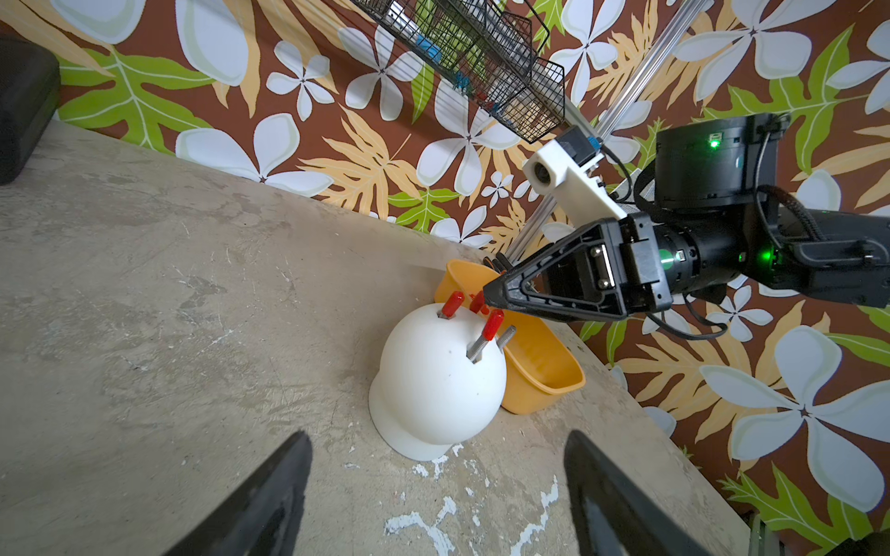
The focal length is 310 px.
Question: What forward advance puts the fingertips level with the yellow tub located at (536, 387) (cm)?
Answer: That'd be 20.8 cm.

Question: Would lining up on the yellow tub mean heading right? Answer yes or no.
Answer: yes

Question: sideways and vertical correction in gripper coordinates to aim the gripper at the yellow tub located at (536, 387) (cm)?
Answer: It's 11.1 cm right and 18.9 cm down in the gripper's frame.

